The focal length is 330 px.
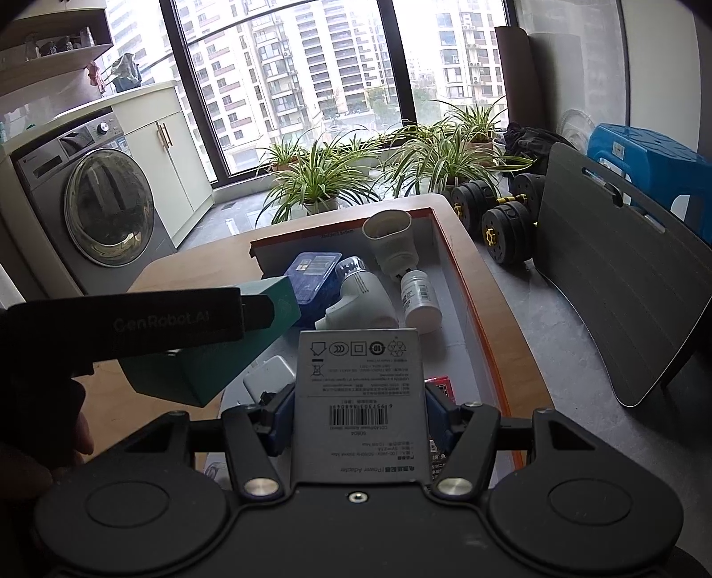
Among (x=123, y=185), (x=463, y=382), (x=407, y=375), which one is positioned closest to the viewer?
(x=407, y=375)

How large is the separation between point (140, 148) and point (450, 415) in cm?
169.7

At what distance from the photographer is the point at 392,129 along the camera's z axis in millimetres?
1702

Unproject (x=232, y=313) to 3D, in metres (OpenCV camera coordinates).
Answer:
(-0.044, 0.000, 0.109)

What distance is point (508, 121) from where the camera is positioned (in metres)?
1.349

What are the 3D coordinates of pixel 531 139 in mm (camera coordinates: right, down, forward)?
(682, -687, 1055)

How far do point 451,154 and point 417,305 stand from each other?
1.068 metres

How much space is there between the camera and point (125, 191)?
103.8 cm

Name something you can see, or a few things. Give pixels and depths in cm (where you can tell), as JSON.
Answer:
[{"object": "power adapter box", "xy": [361, 391], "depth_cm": 12.1}, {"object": "orange-edged tray", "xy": [481, 320]}]

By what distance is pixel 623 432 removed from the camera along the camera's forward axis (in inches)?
19.11

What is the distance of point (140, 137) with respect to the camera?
3.771 ft

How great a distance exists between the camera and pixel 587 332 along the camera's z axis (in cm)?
67.7

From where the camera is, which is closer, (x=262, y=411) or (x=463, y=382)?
(x=262, y=411)

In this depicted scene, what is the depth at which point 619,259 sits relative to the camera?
1.683 feet

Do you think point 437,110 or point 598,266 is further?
point 437,110

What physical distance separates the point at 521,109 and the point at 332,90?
101.0cm

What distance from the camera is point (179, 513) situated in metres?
0.044

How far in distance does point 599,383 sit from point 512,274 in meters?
0.425
